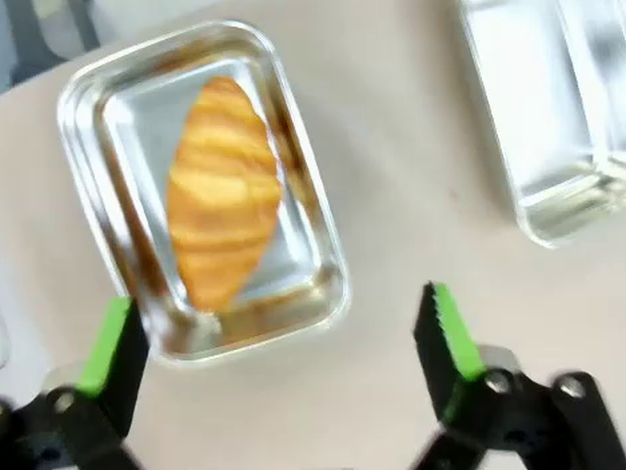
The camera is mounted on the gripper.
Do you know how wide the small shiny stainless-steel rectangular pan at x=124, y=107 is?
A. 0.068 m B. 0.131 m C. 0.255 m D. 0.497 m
B
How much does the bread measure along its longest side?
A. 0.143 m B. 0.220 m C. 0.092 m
A
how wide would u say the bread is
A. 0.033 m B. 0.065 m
B
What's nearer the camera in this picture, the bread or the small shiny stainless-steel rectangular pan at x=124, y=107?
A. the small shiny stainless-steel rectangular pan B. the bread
B
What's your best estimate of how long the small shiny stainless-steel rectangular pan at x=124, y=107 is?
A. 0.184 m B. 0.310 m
A
